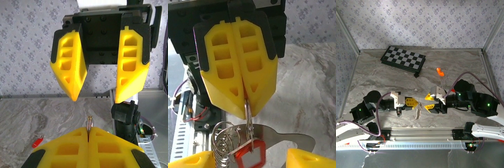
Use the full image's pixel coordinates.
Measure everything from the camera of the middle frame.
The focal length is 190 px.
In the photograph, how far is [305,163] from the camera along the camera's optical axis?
0.075 meters

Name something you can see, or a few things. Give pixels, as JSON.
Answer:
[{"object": "keyring", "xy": [248, 112]}, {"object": "coiled silvery chain", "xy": [222, 165]}, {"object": "flat silver plate", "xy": [300, 140]}]

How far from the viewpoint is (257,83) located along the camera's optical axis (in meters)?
0.120

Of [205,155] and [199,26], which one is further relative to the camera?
[199,26]

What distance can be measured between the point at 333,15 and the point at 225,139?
78.3 cm

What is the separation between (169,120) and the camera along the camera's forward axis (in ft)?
1.684

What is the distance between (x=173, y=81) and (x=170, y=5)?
0.507m

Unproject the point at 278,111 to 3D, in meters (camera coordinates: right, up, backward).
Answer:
(0.073, -0.076, -0.543)

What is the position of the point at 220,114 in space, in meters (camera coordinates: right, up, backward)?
(-0.086, -0.083, -0.523)

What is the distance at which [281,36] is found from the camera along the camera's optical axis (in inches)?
7.21

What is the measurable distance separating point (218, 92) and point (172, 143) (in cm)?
41.5

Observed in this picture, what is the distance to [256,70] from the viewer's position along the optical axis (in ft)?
0.429

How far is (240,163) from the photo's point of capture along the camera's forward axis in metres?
0.121

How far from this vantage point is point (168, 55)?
69.7 cm

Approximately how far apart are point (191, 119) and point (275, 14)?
407mm

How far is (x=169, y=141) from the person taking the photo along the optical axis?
473 millimetres

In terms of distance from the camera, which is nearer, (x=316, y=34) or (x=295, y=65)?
(x=295, y=65)

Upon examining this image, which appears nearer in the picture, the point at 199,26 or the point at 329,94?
the point at 199,26
